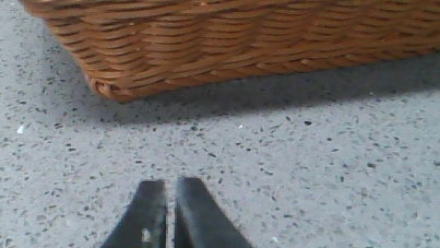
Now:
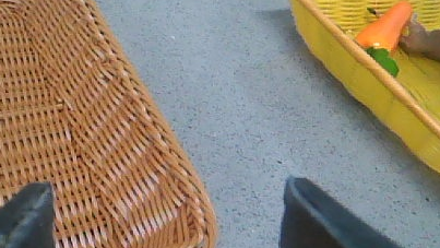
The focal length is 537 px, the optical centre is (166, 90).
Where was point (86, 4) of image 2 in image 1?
out of view
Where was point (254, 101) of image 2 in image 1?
out of view
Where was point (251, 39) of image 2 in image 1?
out of view
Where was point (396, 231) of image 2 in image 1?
out of view
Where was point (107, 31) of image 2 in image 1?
out of view
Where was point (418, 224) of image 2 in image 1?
out of view
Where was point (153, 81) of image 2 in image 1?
out of view
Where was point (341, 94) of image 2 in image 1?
out of view
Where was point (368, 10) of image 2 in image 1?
out of view
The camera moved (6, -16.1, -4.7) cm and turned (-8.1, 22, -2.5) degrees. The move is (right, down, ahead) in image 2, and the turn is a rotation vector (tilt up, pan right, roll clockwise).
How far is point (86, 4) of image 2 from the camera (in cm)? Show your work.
In image 1: out of view, so can't triangulate
Estimated depth ≈ 40.5 cm
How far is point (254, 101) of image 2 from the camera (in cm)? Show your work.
In image 1: out of view, so can't triangulate
Estimated depth ≈ 47.9 cm
